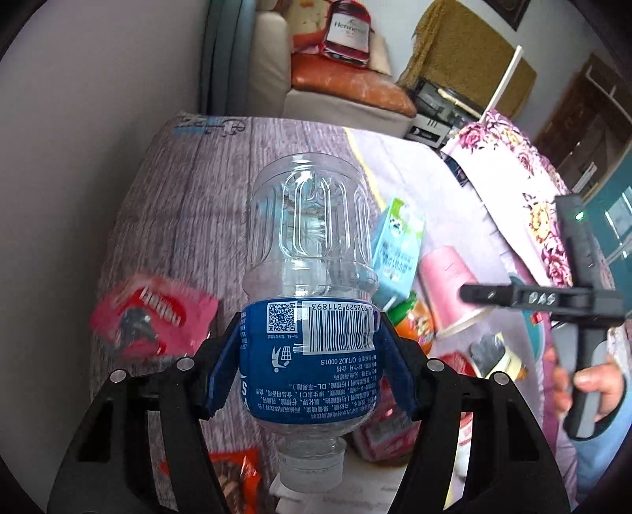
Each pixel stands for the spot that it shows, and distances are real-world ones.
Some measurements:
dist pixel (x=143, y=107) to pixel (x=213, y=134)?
About 24.2 cm
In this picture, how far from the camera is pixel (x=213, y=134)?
About 31.9 cm
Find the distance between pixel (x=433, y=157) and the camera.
About 46.2 cm
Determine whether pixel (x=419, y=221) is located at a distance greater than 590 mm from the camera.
No
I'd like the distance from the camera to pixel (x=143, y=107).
About 35.2 cm
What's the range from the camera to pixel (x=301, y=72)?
About 81.2 cm
